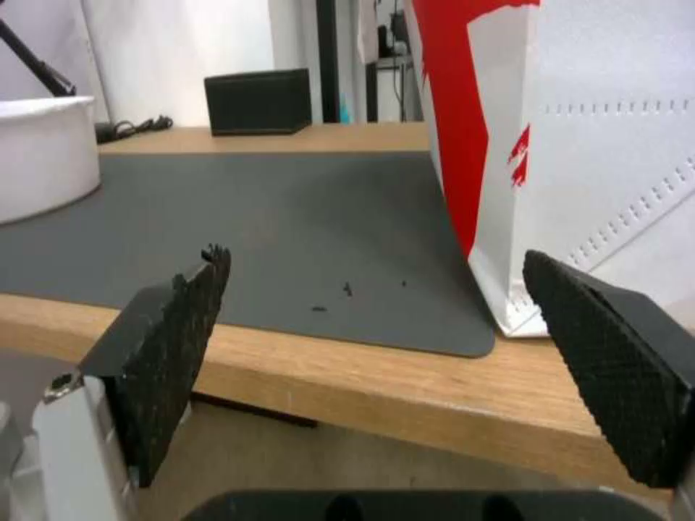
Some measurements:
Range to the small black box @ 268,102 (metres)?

The estimated depth of the small black box @ 268,102 from the camera is 0.748 metres.

